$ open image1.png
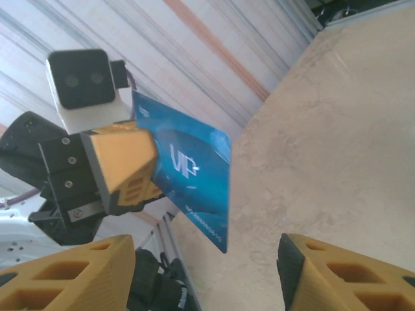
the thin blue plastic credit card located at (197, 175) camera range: 107 millimeters
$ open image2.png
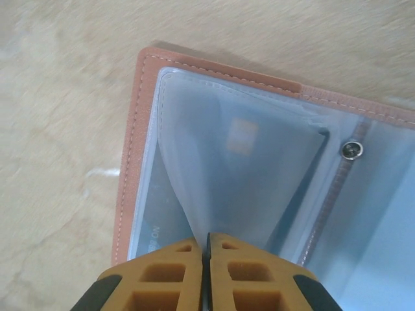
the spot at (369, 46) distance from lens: 79 millimeters
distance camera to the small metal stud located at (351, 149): 88 millimeters
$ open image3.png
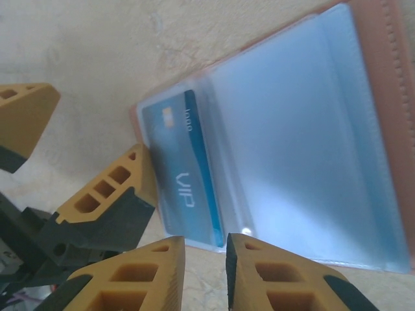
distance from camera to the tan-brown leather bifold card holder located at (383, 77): 91 millimeters
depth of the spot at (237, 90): 126 millimeters
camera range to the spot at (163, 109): 150 millimeters
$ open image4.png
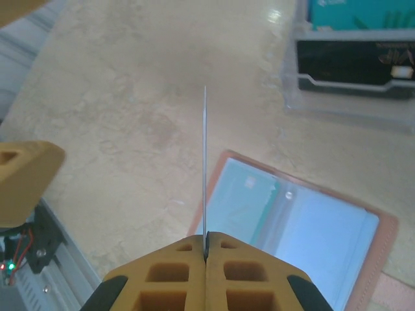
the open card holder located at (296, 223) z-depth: 220 millimeters
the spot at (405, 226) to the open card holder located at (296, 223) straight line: 78 millimeters
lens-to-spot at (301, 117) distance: 242 millimeters
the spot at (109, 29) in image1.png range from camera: 628 millimeters
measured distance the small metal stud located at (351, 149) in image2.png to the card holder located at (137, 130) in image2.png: 80 millimeters
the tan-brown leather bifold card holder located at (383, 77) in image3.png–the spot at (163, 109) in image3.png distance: 107 millimeters
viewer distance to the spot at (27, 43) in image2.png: 108 millimeters
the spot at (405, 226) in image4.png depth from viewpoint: 188 millimeters
